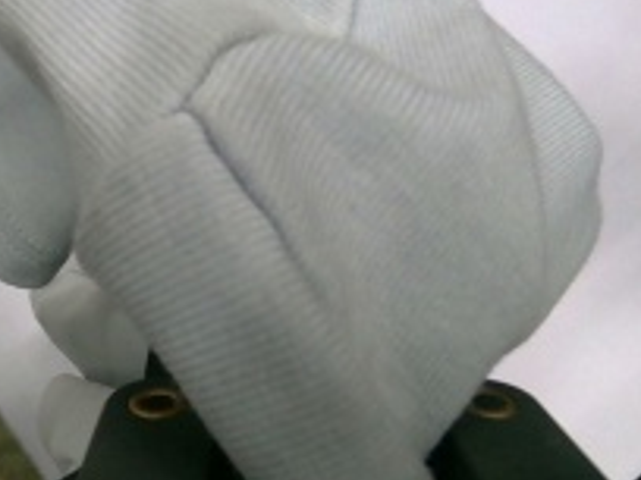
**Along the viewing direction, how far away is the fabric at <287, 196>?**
around 6.2 cm

